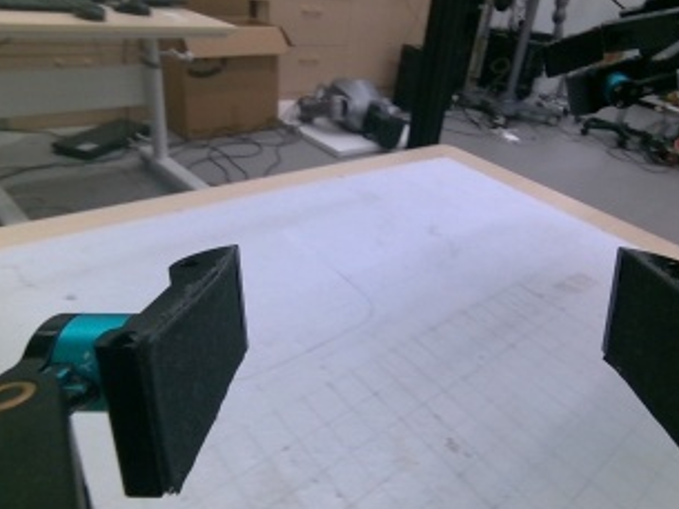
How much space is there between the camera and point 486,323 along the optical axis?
14.92 inches

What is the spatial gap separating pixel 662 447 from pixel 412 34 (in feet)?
11.670

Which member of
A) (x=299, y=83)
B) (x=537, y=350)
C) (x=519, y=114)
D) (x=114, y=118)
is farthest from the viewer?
(x=519, y=114)

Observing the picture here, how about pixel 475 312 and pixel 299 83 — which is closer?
pixel 475 312

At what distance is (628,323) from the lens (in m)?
0.090

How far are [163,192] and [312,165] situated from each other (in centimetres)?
70.1

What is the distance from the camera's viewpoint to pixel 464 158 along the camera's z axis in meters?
0.768

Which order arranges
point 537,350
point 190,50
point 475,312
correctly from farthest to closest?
point 190,50
point 475,312
point 537,350

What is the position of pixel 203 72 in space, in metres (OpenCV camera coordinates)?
(-0.629, -0.856, 2.310)

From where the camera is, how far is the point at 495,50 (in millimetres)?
3524

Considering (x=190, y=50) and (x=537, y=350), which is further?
(x=190, y=50)

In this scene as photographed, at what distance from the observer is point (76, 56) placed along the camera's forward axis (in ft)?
7.078

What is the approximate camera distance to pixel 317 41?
2.970 meters

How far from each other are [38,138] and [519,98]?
308.2 cm

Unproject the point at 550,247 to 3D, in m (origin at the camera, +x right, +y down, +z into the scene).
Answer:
(0.226, -0.007, 0.498)

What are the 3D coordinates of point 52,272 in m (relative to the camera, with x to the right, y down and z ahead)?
(-0.220, 0.014, 0.390)

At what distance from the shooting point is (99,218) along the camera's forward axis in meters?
0.499

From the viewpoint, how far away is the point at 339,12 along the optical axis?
2966mm

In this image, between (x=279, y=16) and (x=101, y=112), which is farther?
(x=279, y=16)

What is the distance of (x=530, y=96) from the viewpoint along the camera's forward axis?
3563 millimetres

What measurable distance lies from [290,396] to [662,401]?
0.246m

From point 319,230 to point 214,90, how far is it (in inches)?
84.04

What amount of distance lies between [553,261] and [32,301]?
449 mm
